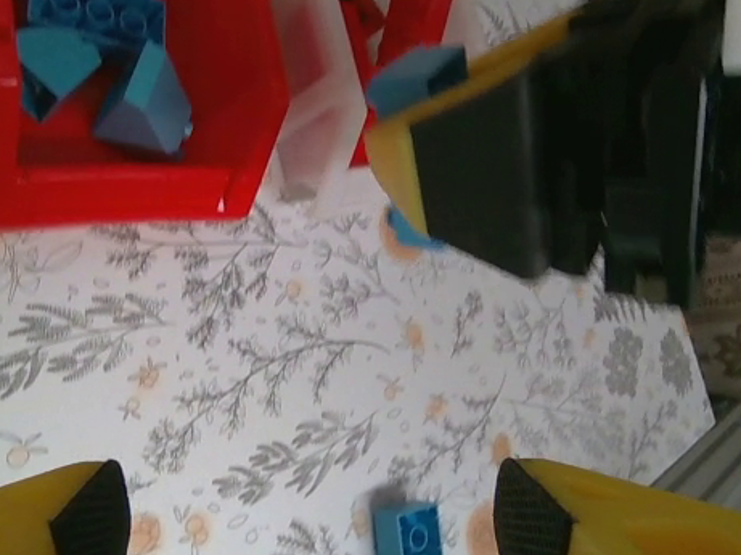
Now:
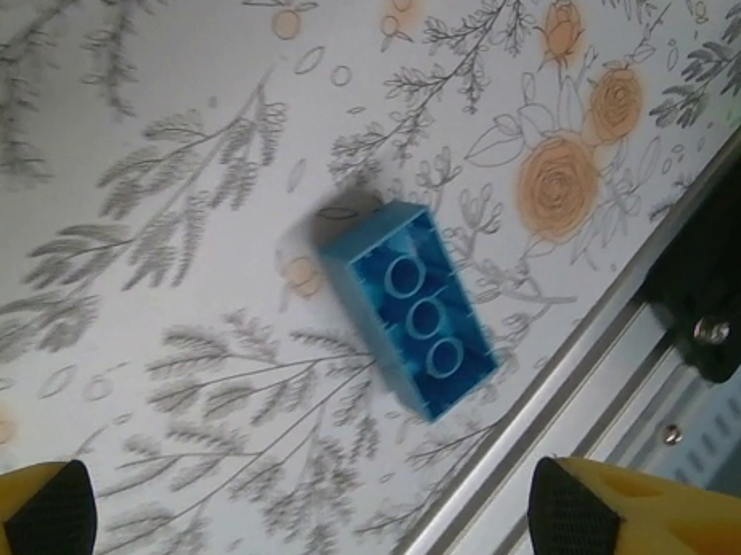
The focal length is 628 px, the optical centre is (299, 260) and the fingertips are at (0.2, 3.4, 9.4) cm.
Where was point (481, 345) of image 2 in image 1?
out of view
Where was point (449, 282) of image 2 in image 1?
[436, 553]
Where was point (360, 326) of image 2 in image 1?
out of view
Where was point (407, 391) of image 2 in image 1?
out of view
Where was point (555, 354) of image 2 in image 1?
out of view
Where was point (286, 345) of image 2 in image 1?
out of view
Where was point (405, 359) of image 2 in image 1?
out of view
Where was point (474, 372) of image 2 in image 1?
out of view
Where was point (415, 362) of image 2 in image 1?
out of view
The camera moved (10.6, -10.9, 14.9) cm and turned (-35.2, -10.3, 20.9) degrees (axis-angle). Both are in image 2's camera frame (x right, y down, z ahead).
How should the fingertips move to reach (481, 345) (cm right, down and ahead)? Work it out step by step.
In image 1: out of view, so can't triangulate
Depth by eye: about 20.3 cm
Right of the camera = (x - centre x) * depth / focal length = (481 - 299) * 20.3 / 628 = 5.9 cm
Down from the camera = (y - centre y) * depth / focal length = (345 - 260) * 20.3 / 628 = 2.7 cm
From the fingertips = (right, down, depth) - fingertips = (5.9, 2.7, 20.3) - (0.2, 3.4, 9.4) = (5.7, -0.7, 10.9) cm
If I closed now, would that point be between the fingertips? no
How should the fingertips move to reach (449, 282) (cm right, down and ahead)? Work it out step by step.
In image 1: (436, 553)
Lens distortion: small
Without the rotation = (436, 553) rotated by (35.2, 10.3, -20.9) degrees = (576, 70)
Parallax in y = 70 - 282 = -212 px
Pixels from centre = 70 - 260 = -190 px
Depth = (focal length * move down - pixels from centre * move ahead) / parallax = (628 * (-10.9) - (-190) * 14.9) / (-212) = (-6845.2 - (-2831)) / (-212) = -4014.2 / (-212) = 18.9 cm
Right of the camera = (x - centre x) * depth / focal length = (449 - 299) * 18.9 / 628 = 4.5 cm
Down from the camera = (y - centre y) * depth / focal length = (282 - 260) * 18.9 / 628 = 0.7 cm
From the fingertips = (right, down, depth) - fingertips = (4.5, 0.7, 18.9) - (0.2, 3.4, 9.4) = (4.3, -2.7, 9.5) cm
If I closed now, would that point be between the fingertips? no
